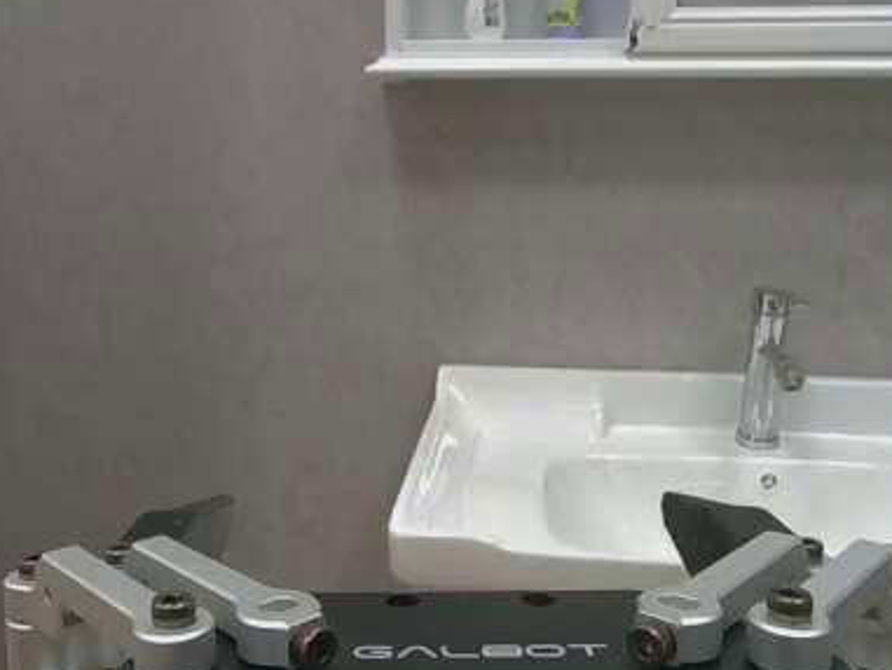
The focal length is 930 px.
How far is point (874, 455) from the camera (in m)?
1.082
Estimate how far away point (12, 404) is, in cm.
131.4
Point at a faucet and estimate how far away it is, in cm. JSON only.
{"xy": [776, 371], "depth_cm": 99.8}
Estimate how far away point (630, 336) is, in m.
1.178
